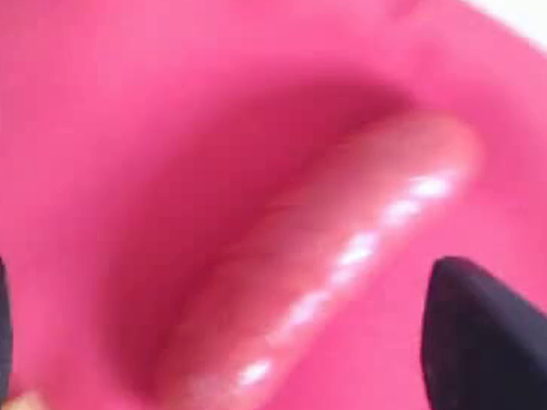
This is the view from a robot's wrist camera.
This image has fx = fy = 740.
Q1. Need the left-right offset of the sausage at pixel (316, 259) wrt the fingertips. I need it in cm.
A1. 2.2 centimeters right

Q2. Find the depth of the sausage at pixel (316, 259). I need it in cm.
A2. 16.3 centimeters

